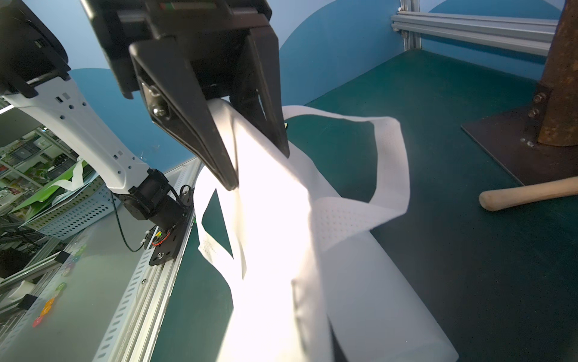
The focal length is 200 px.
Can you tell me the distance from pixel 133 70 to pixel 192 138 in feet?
0.171

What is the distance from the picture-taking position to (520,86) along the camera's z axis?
0.350 m

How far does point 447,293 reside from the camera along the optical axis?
21.0 cm

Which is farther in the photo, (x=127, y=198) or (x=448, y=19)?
(x=448, y=19)

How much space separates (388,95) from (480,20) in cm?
20.1

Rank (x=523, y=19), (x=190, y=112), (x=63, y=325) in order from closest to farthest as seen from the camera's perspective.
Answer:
1. (x=190, y=112)
2. (x=523, y=19)
3. (x=63, y=325)

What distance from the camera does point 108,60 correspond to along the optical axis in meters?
0.107

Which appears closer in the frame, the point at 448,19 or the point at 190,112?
the point at 190,112

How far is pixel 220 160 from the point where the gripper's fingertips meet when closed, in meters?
0.072

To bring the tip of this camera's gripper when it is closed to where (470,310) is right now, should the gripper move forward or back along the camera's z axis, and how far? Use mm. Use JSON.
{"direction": "forward", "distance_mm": 100}

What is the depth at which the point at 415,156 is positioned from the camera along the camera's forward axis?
1.133ft

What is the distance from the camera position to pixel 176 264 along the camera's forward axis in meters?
0.424

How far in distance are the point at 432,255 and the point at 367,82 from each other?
1.673ft

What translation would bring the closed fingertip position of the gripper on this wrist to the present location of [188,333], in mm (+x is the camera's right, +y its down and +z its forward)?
(-157, 176, 214)

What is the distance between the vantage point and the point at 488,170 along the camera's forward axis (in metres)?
0.276

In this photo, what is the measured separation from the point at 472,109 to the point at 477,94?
4.5 centimetres

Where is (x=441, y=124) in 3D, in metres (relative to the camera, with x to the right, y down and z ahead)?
(0.280, -0.082, 0.369)

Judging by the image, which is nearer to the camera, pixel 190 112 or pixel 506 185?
pixel 190 112

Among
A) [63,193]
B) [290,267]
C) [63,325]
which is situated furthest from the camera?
[63,193]

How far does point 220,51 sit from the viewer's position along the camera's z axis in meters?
0.121

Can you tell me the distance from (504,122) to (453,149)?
0.082 meters

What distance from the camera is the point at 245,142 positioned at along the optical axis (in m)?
0.116

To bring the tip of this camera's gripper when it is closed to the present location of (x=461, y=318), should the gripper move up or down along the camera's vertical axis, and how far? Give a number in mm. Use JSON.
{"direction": "down", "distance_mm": 79}

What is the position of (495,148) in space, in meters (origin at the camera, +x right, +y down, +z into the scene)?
(0.300, -0.033, 0.292)

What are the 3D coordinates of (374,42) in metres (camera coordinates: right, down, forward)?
(0.278, -0.387, 0.647)

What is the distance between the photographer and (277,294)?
0.073 metres

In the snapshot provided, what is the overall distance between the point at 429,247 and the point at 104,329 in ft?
1.896
